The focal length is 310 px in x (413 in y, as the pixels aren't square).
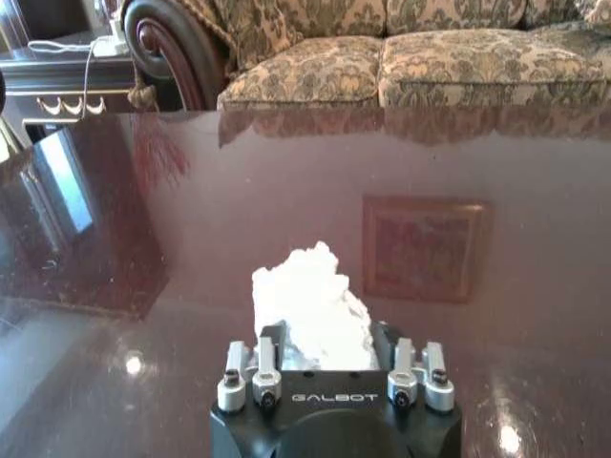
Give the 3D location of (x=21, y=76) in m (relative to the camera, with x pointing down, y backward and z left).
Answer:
(-0.492, -1.298, 1.207)

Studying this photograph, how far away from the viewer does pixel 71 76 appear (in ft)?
4.133

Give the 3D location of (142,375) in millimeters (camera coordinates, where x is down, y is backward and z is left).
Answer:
(83, -239, 129)

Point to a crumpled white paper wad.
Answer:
(310, 306)

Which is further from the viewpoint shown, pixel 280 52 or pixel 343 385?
pixel 280 52

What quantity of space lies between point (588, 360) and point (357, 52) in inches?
41.32

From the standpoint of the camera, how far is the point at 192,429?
208 mm

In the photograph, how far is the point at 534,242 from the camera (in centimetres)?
31.1

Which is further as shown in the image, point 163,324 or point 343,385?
point 163,324

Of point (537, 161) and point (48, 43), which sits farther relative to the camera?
point (48, 43)

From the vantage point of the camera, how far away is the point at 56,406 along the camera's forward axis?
0.226m

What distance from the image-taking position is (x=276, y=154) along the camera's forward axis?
19.41 inches

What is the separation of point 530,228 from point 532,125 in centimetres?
24.3

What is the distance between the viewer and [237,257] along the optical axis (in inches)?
12.97

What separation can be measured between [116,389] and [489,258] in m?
0.335

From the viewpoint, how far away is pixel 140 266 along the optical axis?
13.05 inches

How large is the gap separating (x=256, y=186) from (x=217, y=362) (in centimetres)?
22.3

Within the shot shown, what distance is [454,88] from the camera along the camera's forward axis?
0.852 meters
